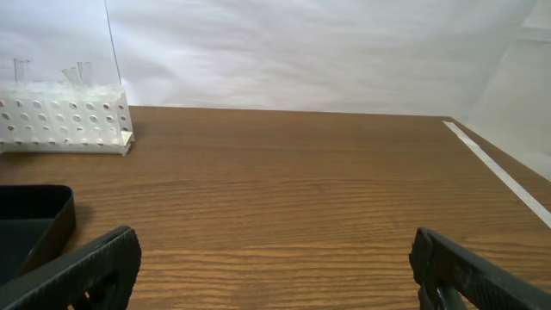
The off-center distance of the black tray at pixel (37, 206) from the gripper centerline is twenty-six centimetres left.
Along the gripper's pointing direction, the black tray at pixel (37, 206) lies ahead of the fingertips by seventeen centimetres.
